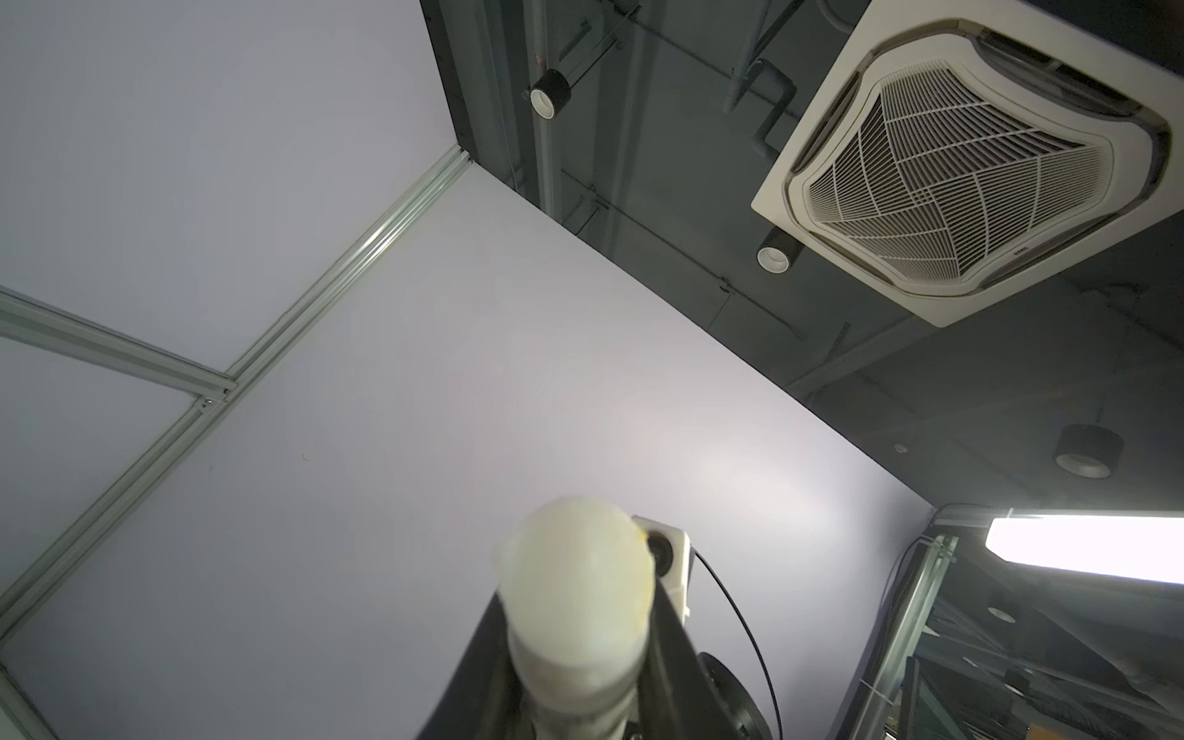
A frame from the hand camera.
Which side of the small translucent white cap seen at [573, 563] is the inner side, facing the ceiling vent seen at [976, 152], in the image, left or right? Right.
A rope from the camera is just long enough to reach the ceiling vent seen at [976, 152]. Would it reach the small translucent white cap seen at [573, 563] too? Yes.
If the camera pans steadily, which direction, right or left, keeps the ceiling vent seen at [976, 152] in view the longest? Right.
